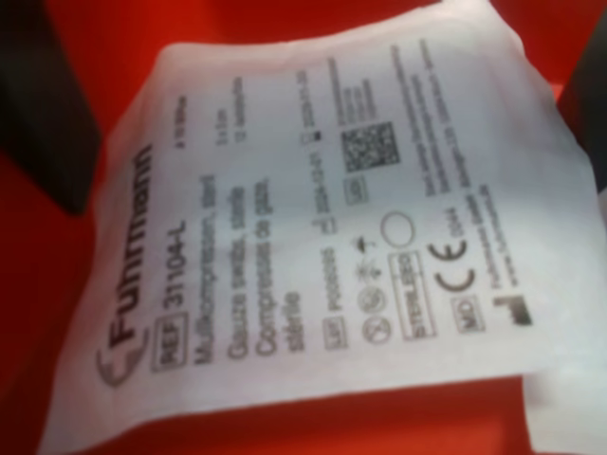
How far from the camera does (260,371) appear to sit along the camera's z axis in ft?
0.23

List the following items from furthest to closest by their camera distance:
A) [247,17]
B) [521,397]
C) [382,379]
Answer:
[247,17], [521,397], [382,379]

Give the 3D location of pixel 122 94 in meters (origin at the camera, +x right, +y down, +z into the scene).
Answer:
(-0.038, -0.027, 0.122)

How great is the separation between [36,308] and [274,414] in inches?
1.97

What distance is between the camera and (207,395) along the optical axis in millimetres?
71

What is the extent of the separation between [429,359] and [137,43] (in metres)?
0.09

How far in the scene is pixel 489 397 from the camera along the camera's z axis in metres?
0.09

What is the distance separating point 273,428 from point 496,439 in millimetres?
34

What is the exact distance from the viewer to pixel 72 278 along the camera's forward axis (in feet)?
0.37

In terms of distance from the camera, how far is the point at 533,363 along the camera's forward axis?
0.07 metres

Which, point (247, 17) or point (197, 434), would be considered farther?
point (247, 17)

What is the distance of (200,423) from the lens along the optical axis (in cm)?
9.4

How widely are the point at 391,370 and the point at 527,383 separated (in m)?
0.03

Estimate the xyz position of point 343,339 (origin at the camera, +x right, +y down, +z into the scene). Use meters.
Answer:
(0.005, 0.014, 0.070)

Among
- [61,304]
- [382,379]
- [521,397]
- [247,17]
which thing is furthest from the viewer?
[247,17]

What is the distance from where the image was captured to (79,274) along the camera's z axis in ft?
0.37

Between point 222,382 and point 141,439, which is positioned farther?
point 141,439

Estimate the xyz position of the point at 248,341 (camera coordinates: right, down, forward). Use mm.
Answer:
(-7, 15, 73)

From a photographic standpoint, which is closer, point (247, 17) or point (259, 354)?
point (259, 354)

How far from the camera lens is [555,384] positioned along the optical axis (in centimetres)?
8.8

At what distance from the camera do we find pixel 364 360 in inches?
2.69

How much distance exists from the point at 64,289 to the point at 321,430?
0.186 feet
